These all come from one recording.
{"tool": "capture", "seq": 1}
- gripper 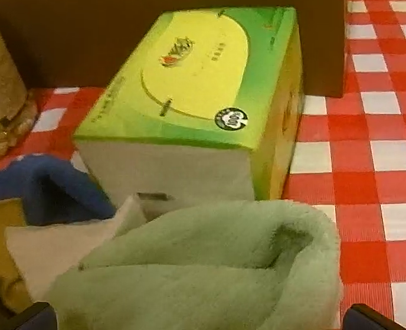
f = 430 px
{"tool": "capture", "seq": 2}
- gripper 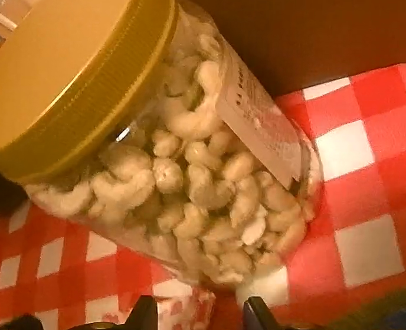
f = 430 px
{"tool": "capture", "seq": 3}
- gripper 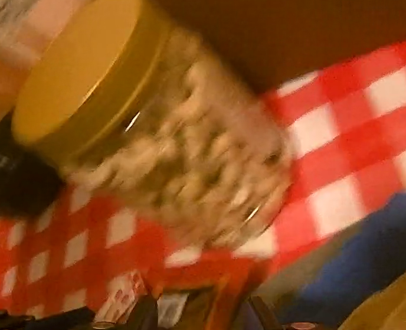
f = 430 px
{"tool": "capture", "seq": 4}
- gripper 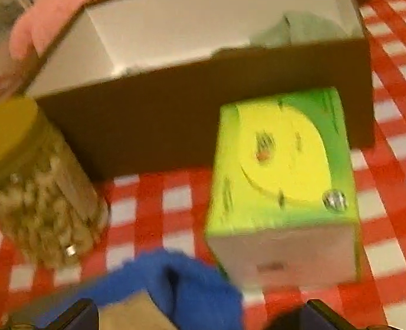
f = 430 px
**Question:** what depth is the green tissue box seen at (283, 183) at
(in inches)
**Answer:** 10.9 inches

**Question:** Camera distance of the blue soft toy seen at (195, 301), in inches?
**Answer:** 12.5 inches

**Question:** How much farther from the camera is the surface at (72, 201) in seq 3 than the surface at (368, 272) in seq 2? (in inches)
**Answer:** 8.9 inches

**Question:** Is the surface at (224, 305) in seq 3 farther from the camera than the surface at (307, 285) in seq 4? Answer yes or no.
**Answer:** no

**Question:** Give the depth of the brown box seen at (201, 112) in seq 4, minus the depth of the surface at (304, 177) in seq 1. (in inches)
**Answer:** 4.1 inches

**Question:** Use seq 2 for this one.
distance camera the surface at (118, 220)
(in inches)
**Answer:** 6.3 inches

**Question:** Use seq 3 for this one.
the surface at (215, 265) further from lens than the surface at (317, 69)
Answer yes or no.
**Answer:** no

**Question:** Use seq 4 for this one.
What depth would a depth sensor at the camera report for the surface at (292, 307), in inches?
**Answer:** 11.8 inches

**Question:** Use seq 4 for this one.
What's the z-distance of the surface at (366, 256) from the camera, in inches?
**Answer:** 12.3 inches

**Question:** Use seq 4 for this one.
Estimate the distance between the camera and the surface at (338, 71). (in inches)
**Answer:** 13.1 inches

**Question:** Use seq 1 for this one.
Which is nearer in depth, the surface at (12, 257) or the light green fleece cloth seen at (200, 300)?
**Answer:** the light green fleece cloth seen at (200, 300)

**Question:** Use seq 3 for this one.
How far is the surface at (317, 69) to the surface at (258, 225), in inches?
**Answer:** 4.5 inches

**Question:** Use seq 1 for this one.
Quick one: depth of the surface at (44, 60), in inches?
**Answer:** 15.2 inches

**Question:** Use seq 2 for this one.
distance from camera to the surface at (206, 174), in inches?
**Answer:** 6.1 inches

